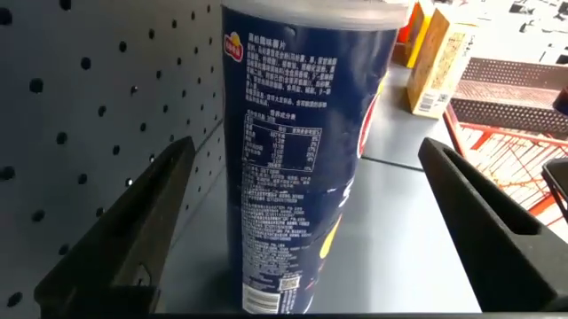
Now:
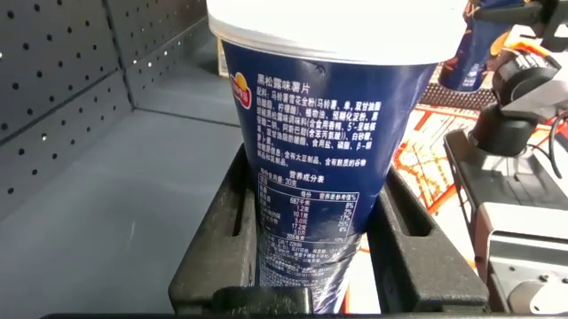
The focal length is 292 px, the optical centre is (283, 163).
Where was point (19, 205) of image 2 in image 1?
[173, 243]
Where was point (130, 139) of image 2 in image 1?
hidden
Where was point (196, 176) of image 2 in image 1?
hidden
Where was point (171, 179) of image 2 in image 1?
hidden
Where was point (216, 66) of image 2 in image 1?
hidden
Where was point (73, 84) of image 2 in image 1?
[216, 114]
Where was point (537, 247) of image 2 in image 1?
out of view
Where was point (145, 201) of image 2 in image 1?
hidden
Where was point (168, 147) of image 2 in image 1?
hidden
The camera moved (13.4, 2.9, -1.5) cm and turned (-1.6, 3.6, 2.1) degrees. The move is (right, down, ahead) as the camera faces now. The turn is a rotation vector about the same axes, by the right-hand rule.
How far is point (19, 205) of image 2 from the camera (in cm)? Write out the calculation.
Same point in image 1: (173, 243)
Lens distortion: small
With the camera's turn undone = (173, 243) rotated by (1.6, -3.6, -2.1) degrees = (155, 241)
Parallax in x = 155 - 19 = 136 px
Pixels from centre = 155 - 283 = -128 px
Depth = (focal length * move right - pixels from centre * move ahead) / parallax = (292 * 13.4 - (-128) * (-1.5)) / 136 = (3912.8 - 192) / 136 = 3720.8 / 136 = 27.4 cm
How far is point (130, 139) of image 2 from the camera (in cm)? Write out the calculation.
Same point in image 1: hidden, so can't triangulate
Estimated depth ~ 37.2 cm
